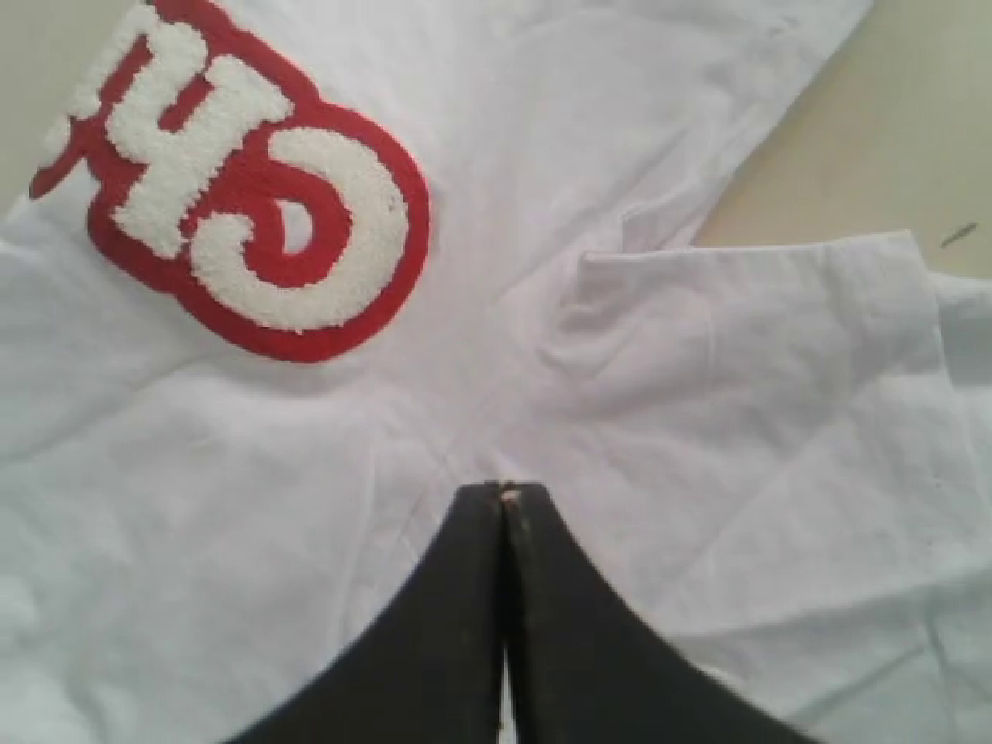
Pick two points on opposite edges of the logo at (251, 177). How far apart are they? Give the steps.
Actual size ≈ 9.4 cm
Endpoints: (164, 292), (318, 90)
Size in the image = sqrt((318 - 164)^2 + (292 - 90)^2) = 254 px
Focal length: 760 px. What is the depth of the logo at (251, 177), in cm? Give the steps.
Depth = focal length * actual size / size in the image = 760 * 9.4 / 254 = 28.1 cm
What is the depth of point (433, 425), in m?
0.264
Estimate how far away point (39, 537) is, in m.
0.273
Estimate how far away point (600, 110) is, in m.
0.272
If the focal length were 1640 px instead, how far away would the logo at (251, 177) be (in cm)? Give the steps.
Depth = focal length * actual size / size in the image = 1640 * 9.4 / 254 = 60.7 cm
